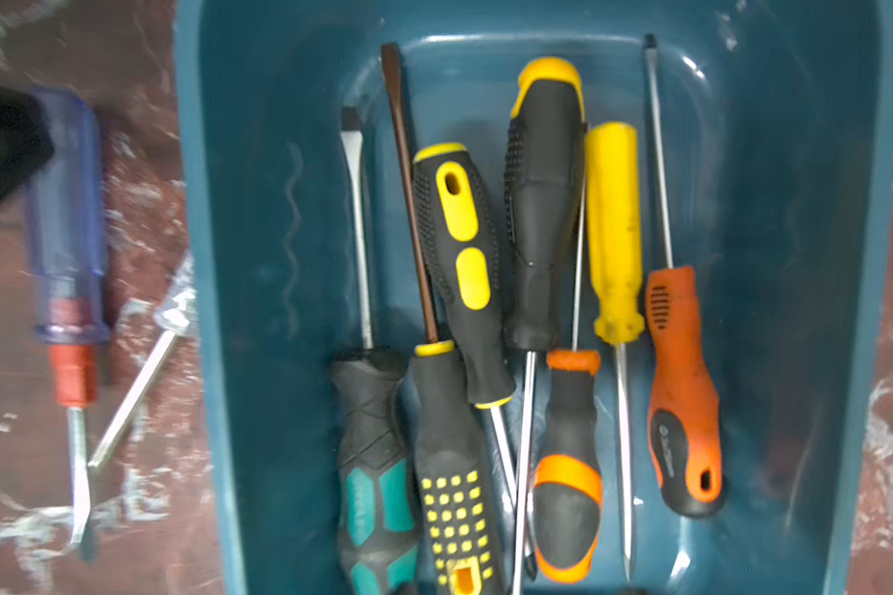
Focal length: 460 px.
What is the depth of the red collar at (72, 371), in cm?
16.1
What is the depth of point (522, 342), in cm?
16.0
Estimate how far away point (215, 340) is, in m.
0.114
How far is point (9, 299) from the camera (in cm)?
18.1
